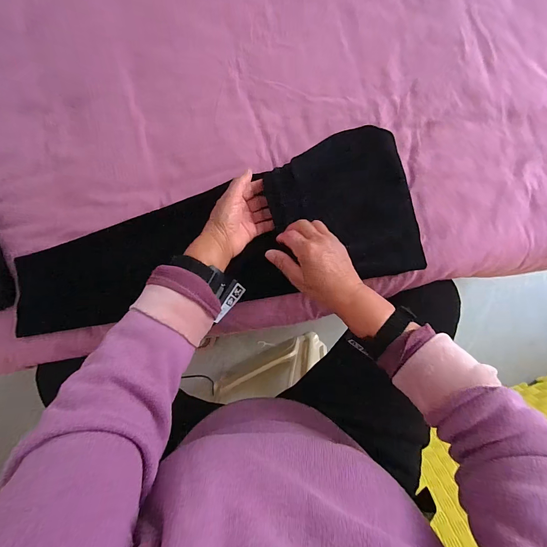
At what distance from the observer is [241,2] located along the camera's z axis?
0.50 m

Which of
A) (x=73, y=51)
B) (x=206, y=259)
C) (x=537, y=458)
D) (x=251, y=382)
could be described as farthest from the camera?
(x=251, y=382)

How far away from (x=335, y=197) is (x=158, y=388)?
1.100ft

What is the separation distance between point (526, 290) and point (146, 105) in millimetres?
1123

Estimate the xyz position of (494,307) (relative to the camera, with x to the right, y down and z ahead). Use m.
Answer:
(0.691, 0.103, 0.928)

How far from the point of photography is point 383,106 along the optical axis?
0.46m

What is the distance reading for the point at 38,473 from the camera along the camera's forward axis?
7.83 inches

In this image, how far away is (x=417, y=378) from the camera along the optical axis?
0.997 ft

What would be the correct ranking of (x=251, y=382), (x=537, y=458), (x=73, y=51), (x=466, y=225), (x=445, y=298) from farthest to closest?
(x=251, y=382), (x=73, y=51), (x=445, y=298), (x=466, y=225), (x=537, y=458)

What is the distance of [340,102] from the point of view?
1.555 feet

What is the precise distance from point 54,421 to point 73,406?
14 mm

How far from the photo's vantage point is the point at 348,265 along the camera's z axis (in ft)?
1.24

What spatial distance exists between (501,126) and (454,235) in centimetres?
18.3

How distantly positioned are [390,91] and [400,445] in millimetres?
540

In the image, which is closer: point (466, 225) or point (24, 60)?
point (466, 225)

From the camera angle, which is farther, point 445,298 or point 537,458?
point 445,298

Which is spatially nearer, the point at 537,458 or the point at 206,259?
the point at 537,458

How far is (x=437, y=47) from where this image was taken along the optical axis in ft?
1.47

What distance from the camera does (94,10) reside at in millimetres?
539

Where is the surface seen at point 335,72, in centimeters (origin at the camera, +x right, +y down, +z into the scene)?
(10.4, -33.4, 47.8)

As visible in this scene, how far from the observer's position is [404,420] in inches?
17.80

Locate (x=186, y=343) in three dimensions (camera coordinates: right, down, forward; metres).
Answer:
(-0.095, 0.076, 0.326)

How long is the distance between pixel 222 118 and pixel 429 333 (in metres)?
0.45
